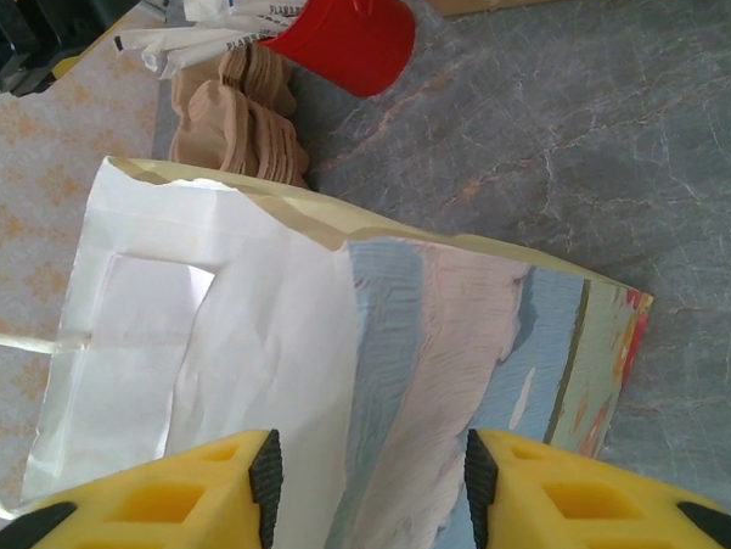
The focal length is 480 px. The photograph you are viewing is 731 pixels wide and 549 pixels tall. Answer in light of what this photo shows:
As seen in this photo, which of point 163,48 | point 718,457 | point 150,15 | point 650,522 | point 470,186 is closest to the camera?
point 650,522

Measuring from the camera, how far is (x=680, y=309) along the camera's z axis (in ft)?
0.886

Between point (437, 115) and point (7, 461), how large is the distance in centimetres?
74.3

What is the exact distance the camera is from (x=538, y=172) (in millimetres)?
330

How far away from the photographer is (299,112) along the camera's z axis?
1.645ft

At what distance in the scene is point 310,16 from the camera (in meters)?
0.335

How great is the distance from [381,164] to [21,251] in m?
0.560

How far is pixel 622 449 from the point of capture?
28.4 cm

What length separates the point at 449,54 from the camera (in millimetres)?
386

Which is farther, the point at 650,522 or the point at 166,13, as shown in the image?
the point at 166,13

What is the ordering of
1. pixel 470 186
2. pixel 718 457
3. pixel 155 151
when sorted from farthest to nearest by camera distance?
pixel 155 151, pixel 470 186, pixel 718 457

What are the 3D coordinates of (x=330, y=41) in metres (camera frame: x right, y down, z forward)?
(-0.027, -0.178, 0.361)

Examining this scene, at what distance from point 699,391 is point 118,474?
0.968ft

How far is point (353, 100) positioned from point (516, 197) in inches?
7.81

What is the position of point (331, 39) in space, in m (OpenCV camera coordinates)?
(-0.026, -0.179, 0.360)

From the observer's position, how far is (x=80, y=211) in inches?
28.43

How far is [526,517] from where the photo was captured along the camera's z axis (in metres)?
0.061

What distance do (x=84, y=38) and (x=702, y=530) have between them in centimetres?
25.3

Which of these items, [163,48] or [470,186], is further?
[470,186]

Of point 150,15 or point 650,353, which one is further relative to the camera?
point 150,15

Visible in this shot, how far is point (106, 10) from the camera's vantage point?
0.200m

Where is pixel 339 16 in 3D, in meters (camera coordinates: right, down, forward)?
(-0.019, -0.190, 0.347)

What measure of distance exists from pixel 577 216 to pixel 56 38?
297mm
